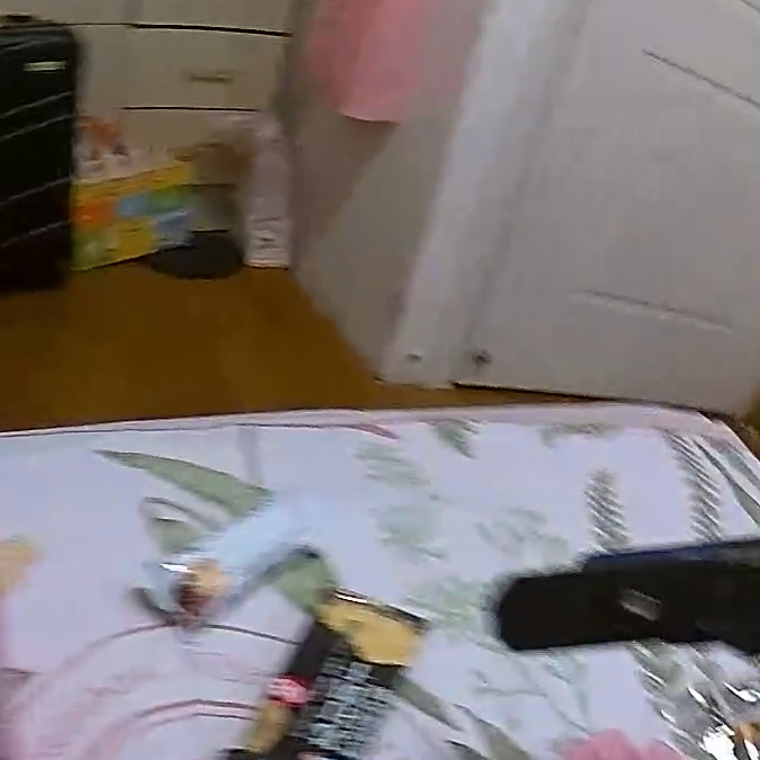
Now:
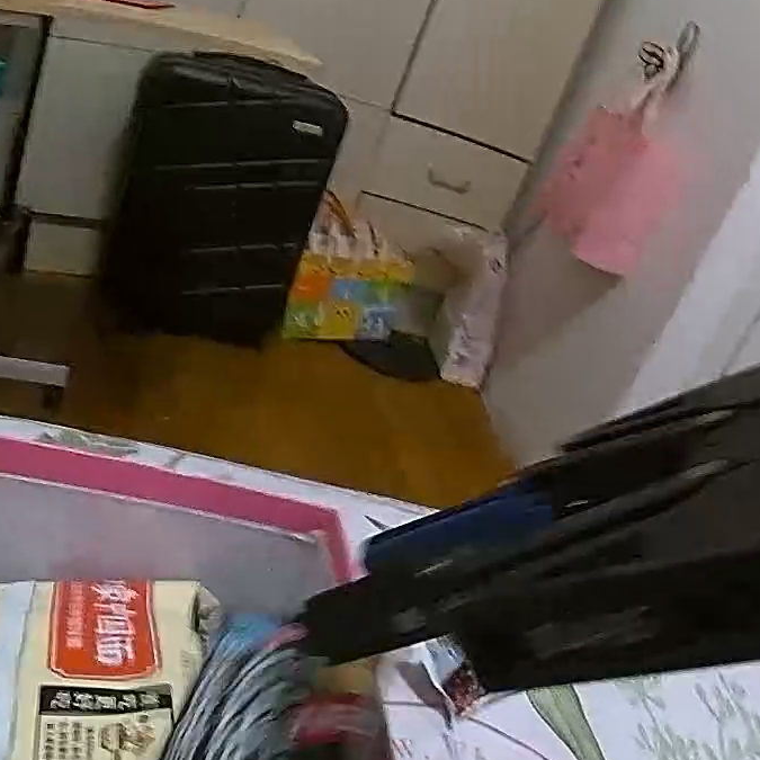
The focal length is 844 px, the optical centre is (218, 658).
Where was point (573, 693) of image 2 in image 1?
[325, 568]
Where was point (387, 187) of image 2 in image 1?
[148, 96]
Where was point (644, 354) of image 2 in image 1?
[434, 191]
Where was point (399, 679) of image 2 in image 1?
[126, 610]
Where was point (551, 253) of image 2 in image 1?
[324, 118]
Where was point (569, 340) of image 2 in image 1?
[359, 197]
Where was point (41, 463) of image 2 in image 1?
out of view
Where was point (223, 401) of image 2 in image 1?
[30, 351]
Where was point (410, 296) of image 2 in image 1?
[200, 195]
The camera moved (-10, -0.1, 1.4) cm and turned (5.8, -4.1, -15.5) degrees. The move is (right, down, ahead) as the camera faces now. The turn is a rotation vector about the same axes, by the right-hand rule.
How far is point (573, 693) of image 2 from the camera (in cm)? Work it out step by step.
Same point in image 1: (325, 568)
Lens distortion: too large to triangulate
Depth by eye ≈ 43.8 cm
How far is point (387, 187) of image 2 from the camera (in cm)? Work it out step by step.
Same point in image 1: (148, 96)
Lens distortion: too large to triangulate
Depth by eye ≈ 153.6 cm
